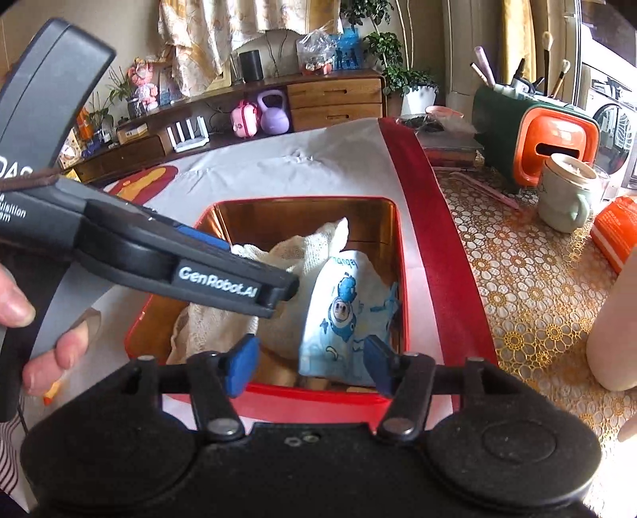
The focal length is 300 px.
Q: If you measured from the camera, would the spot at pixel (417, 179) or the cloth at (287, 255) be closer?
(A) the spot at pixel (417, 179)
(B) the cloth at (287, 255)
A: (B) the cloth at (287, 255)
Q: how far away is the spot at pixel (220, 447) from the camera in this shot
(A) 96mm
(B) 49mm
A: (B) 49mm
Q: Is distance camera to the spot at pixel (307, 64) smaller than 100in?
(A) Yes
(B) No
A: (A) Yes
